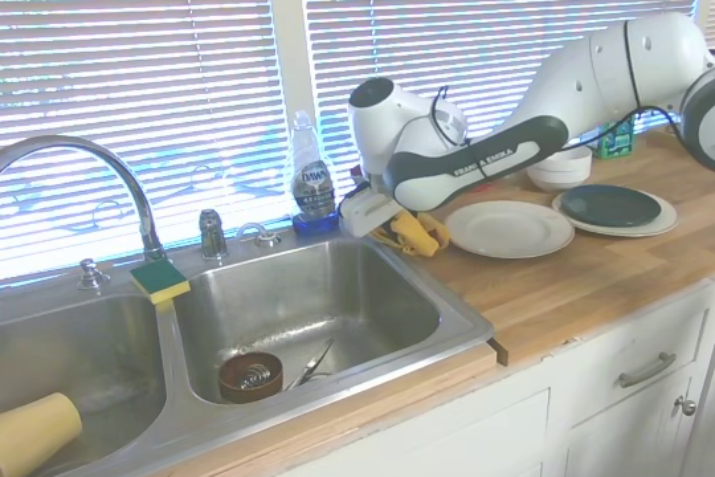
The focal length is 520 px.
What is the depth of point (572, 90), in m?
0.61
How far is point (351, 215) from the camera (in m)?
0.86
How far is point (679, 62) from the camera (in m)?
0.56
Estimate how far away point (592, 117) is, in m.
0.63
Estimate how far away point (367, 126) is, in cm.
75.5
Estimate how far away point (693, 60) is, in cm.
55.9
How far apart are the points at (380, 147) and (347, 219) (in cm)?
15.5
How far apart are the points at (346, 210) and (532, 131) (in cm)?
36.3
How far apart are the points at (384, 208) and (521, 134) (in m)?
0.34
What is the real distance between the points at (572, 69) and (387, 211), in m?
0.41
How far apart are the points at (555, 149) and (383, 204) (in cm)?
34.9
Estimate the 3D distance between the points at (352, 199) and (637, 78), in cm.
46.8
